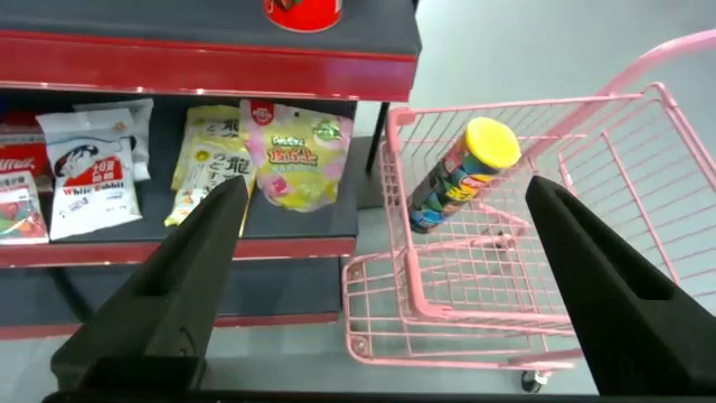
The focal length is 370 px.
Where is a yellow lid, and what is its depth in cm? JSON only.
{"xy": [493, 144], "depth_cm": 42.7}
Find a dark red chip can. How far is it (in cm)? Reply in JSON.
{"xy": [302, 16], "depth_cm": 27.8}
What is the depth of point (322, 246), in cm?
68.1
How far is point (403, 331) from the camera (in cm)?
105.9
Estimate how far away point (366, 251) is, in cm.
121.1
